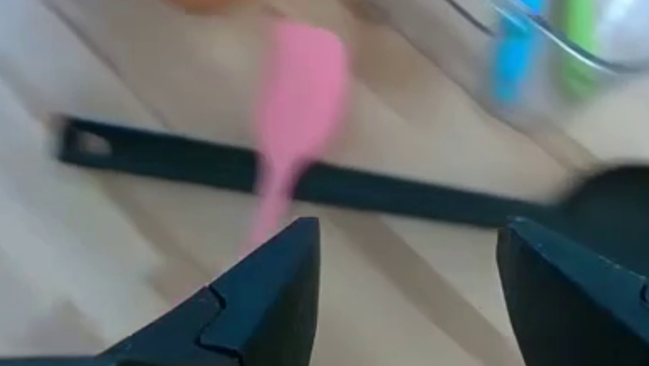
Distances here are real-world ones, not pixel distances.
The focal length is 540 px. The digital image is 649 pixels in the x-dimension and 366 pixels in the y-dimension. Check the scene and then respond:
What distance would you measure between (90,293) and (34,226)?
45 millimetres

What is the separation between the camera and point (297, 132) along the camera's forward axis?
0.816 feet

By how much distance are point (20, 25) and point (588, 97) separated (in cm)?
30.8

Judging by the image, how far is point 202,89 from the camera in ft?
0.950

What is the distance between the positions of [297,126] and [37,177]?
0.138 meters

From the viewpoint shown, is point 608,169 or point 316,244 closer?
point 316,244

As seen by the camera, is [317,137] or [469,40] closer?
[317,137]

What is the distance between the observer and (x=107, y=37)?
0.299 meters

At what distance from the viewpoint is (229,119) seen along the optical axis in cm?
28.5

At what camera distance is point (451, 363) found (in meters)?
0.253

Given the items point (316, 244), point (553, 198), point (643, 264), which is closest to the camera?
point (316, 244)

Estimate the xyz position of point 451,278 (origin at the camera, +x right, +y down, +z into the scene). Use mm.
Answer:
(62, 46, 261)

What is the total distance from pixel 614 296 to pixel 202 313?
2.10 inches

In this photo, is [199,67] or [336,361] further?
[199,67]

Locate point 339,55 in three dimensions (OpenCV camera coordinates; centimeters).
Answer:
(0.7, -5.9, 24.9)

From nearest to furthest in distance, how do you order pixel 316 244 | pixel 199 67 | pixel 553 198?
pixel 316 244
pixel 553 198
pixel 199 67

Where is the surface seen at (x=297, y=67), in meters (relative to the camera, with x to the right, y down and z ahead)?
(-0.012, -0.053, 0.249)

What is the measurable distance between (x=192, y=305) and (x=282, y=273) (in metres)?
0.014

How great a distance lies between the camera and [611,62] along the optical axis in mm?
280

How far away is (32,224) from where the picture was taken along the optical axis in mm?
279

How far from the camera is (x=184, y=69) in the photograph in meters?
0.293

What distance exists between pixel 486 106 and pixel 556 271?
211 millimetres

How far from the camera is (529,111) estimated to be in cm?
27.5
